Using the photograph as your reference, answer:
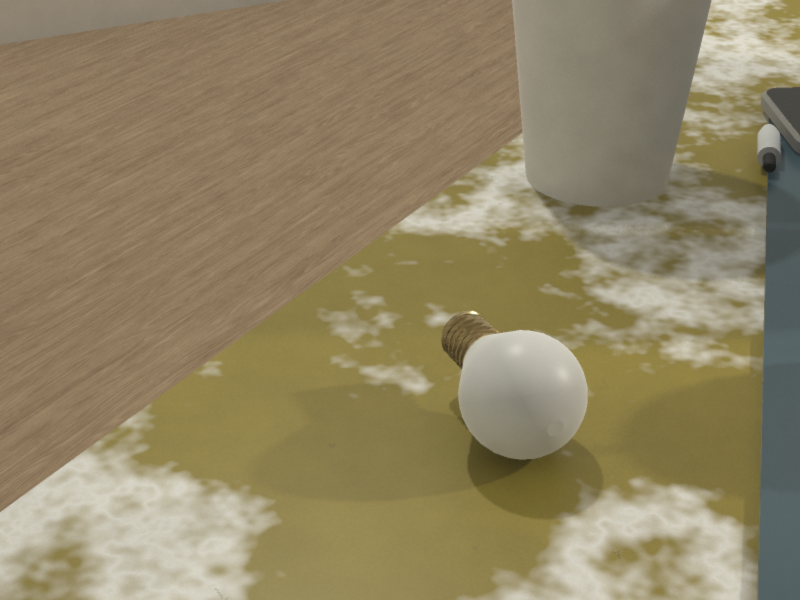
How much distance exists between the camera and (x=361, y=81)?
10.138 feet

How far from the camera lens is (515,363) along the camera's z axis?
1.228 feet

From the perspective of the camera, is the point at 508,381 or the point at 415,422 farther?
the point at 415,422

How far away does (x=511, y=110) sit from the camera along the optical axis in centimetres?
292.9

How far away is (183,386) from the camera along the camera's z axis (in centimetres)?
42.9

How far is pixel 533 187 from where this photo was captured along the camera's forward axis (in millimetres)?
561

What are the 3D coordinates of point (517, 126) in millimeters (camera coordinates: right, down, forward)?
(255, -376, 2848)

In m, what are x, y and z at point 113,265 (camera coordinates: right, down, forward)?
(-0.502, -0.060, 2.302)

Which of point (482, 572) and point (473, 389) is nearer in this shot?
point (482, 572)

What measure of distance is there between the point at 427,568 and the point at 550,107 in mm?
237

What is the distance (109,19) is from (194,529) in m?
3.245

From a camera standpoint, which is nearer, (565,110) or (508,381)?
(508,381)

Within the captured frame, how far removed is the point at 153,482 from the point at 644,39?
25.3 cm

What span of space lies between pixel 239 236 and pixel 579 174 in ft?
6.221

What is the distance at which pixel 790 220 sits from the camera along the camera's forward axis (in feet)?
1.729

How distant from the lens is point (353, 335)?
17.96 inches

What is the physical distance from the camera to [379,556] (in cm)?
35.6

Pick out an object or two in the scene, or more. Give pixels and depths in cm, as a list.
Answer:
- plug (768, 147): 56.7 cm
